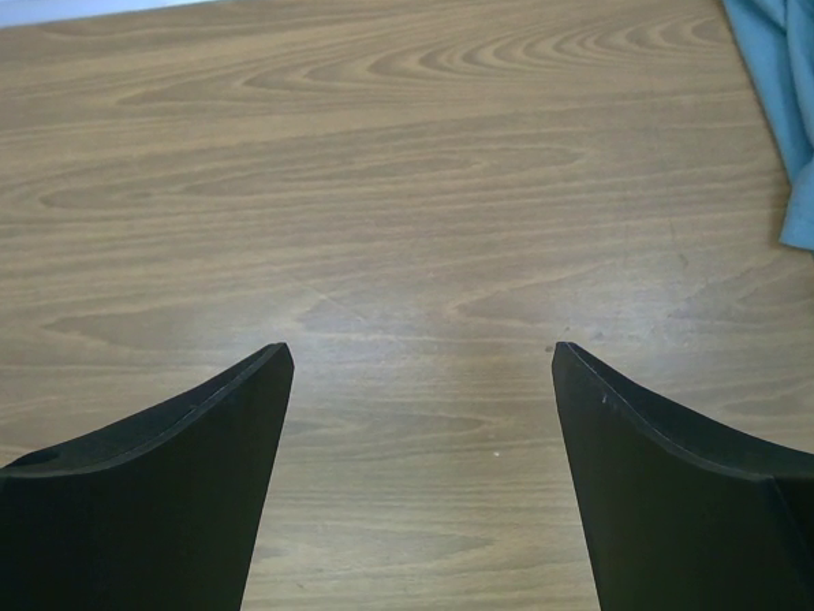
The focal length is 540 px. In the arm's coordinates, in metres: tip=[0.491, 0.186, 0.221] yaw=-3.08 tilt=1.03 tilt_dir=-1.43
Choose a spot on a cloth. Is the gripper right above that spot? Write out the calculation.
Cloth: at (799, 10)
Spot straight below the gripper: (474, 362)
Error right in the picture ≈ 0.203 m
Error up in the picture ≈ 0.205 m
Picture right, in the arm's axes = (cos(yaw), sin(yaw)) = (cos(-3.08), sin(-3.08)) = (-0.998, -0.062)
Picture up, in the arm's axes = (-sin(yaw), cos(yaw)) = (0.062, -0.998)
Move = error right × picture right + error up × picture up = 0.203 × (-0.998, -0.062) + 0.205 × (0.062, -0.998) = (-0.190, -0.217) m
Goal = tip + move = (0.491, 0.186) + (-0.190, -0.217) = (0.301, -0.031) m
Length of the move = √((-0.190)² + (-0.217)²) = 0.288 m
Lined up (within 0.02 m)? 0.288 ≥ 0.02, so no
